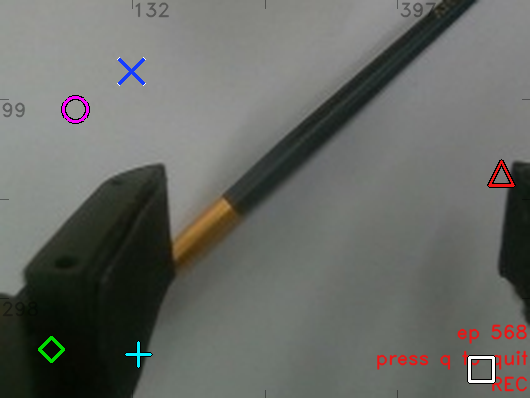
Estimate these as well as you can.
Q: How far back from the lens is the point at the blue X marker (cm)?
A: 13.9
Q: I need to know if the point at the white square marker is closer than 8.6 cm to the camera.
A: No
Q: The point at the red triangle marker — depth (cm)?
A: 14.3
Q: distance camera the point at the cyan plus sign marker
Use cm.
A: 8.3
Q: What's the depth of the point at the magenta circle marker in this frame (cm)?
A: 13.9
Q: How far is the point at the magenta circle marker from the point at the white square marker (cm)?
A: 12.6
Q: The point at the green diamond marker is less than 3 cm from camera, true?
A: No
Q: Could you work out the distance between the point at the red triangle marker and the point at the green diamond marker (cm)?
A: 11.9
